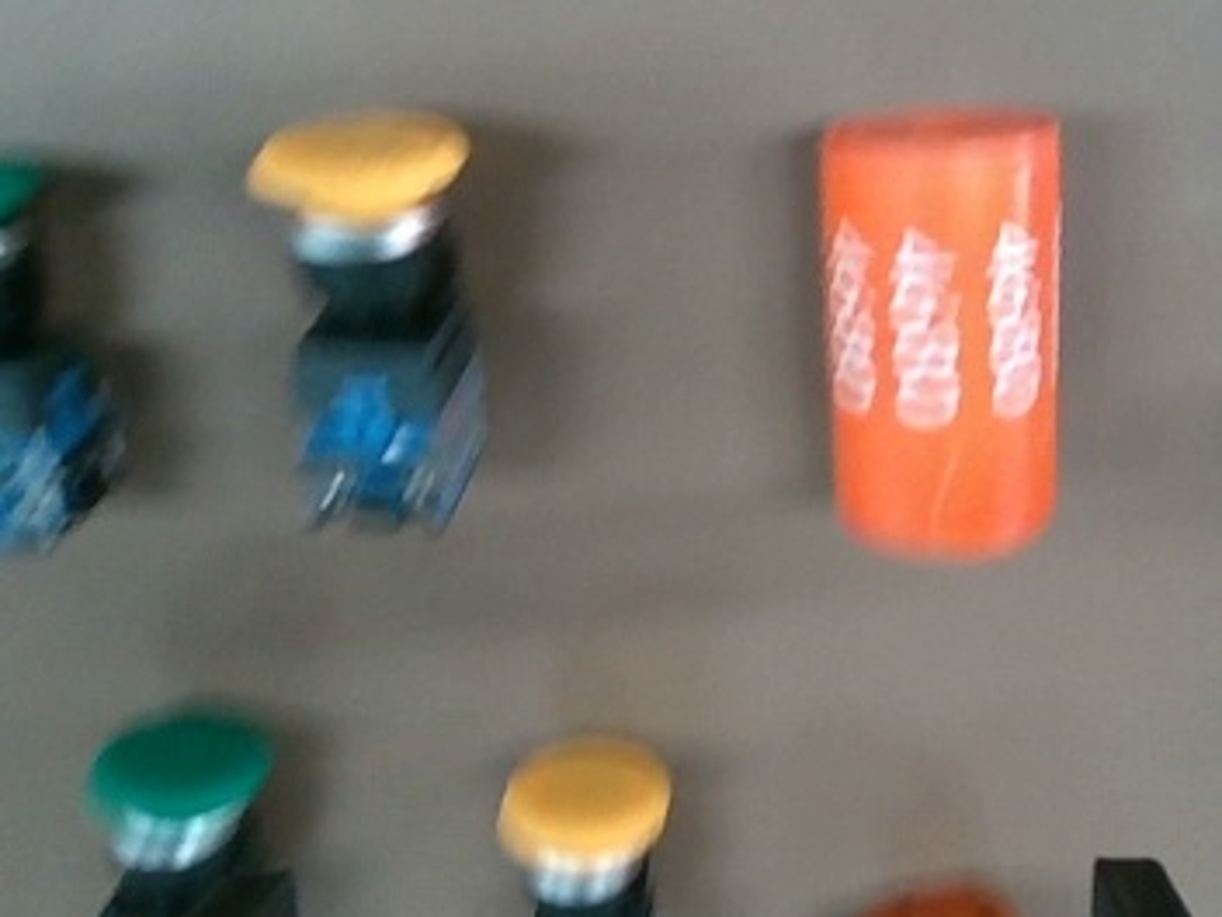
### After a horizontal flip of the picture, which one should I tell a viewer is the leftmost, the green button near (178, 769) or the orange cylinder near (942, 196)?
the orange cylinder

### Which edge of the photo, left or right, is the yellow-capped button near (366, 164) farther from?
right

### Which way should the yellow-capped button near (366, 164) slide to get closer to the centre of the photo, left or right?
right

### Would pushing the green button near (178, 769) to the right, as seen from the camera, move it toward the orange cylinder near (942, 196)?
yes

